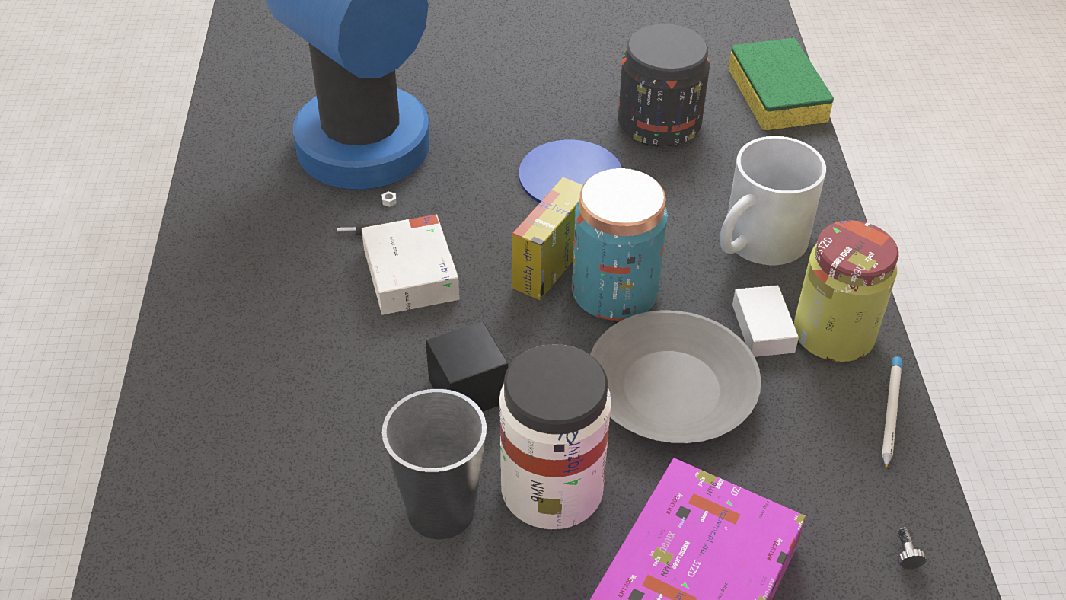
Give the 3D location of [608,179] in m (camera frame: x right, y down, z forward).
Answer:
(0.062, -0.100, 1.000)

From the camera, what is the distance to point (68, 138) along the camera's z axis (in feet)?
7.19

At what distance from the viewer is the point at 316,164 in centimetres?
115.1

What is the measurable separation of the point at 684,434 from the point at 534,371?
0.554ft

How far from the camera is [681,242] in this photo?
1.12 metres

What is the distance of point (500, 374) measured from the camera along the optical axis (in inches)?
37.52

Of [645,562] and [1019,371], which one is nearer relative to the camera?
[645,562]

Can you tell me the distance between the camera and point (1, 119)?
7.309 feet

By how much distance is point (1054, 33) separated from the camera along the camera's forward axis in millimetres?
2451

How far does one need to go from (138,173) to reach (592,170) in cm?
121.3

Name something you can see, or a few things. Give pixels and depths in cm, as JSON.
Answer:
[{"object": "jar", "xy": [663, 84], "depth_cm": 115.4}, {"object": "box", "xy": [545, 240], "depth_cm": 101.9}]

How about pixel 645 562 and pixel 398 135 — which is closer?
pixel 645 562

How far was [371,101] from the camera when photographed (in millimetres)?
1123

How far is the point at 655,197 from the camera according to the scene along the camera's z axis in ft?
3.23

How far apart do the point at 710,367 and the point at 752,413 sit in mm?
55

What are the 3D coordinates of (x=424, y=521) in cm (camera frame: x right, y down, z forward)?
(-7.9, 16.1, 87.5)

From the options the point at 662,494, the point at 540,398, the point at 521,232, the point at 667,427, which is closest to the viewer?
the point at 540,398

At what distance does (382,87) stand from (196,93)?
0.848 ft
